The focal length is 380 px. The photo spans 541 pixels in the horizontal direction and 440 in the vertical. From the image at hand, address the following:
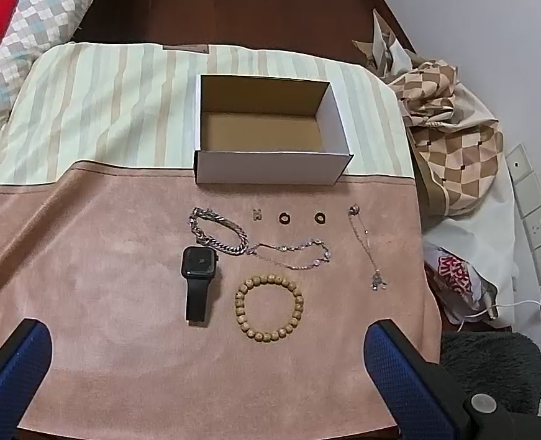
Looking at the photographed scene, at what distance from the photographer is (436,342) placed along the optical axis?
0.459m

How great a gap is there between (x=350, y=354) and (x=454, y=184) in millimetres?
618

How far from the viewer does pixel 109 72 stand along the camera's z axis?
20.10 inches

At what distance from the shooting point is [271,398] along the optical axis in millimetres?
371

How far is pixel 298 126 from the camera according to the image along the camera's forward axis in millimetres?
529

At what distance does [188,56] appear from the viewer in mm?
548

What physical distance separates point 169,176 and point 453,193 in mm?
670

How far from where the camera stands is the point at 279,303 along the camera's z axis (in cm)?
41.8

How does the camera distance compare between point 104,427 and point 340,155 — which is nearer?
point 104,427

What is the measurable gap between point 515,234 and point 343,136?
0.725 m

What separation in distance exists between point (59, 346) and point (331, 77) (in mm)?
545

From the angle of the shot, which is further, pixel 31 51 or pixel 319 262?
pixel 31 51

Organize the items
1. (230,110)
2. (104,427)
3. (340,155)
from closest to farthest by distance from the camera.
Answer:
(104,427) < (340,155) < (230,110)

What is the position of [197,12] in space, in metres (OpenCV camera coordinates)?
(-0.254, -0.798, 1.292)

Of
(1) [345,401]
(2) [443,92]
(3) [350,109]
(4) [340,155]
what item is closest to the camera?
(1) [345,401]

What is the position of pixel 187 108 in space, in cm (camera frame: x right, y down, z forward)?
(-11.3, -15.5, 50.3)

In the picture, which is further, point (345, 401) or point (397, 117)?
point (397, 117)

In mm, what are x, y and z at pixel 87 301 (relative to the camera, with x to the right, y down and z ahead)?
(-196, 90, 372)

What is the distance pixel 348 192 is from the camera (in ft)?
1.640

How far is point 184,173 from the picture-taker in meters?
0.465

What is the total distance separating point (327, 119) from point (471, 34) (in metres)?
0.863

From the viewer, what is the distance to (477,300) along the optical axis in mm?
797

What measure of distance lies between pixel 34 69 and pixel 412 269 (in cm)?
63.6
